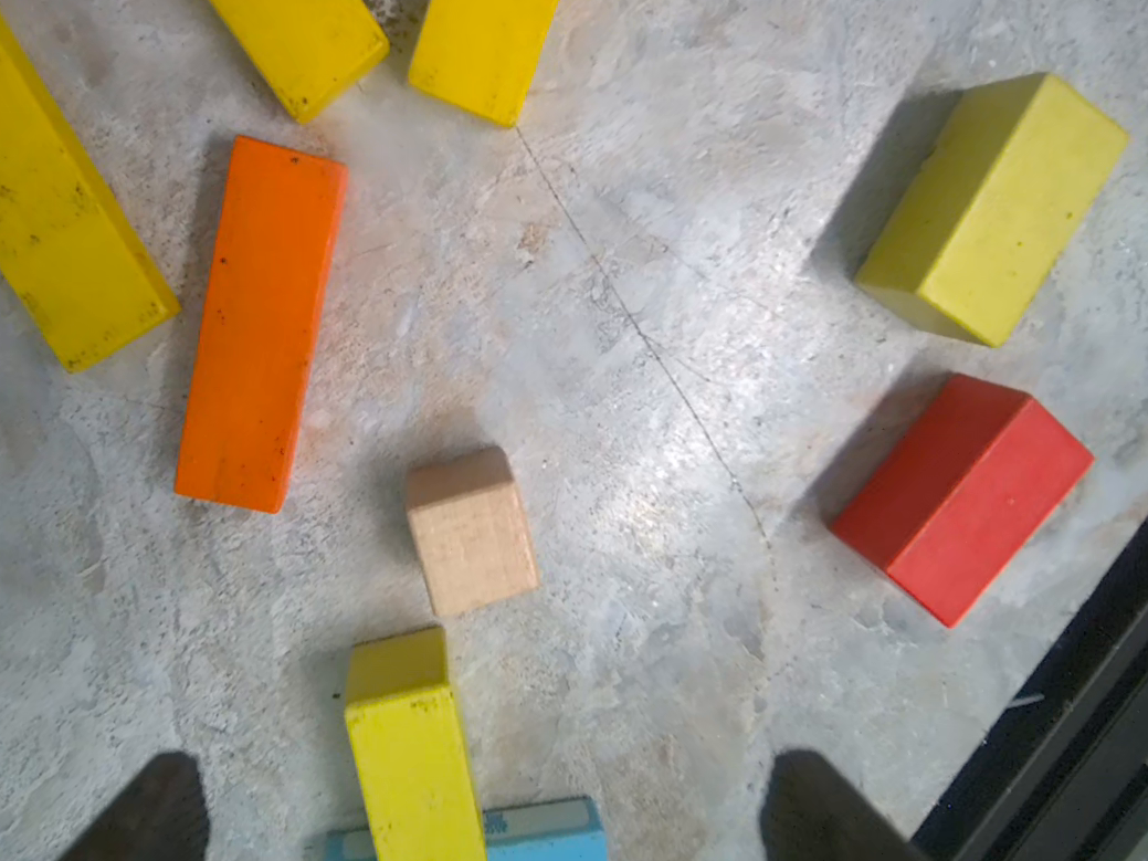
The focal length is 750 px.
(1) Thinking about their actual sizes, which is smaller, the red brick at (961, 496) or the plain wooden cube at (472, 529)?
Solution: The plain wooden cube
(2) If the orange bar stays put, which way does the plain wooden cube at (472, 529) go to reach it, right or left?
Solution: Left
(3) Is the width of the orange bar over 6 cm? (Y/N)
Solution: N
